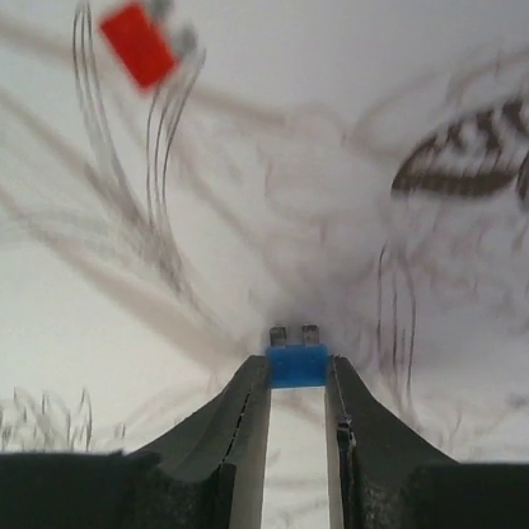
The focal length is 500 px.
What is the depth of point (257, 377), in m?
0.121
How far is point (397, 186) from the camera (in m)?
0.136
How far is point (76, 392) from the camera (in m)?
0.160
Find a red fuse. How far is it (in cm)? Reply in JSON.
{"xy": [136, 41], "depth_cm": 12.5}
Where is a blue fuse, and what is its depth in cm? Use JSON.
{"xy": [296, 363], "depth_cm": 14.7}
